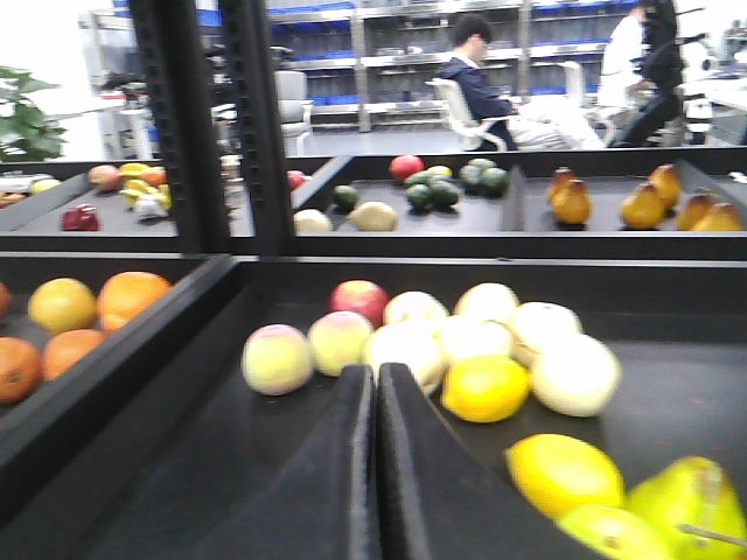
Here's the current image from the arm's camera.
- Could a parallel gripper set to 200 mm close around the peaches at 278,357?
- Yes.
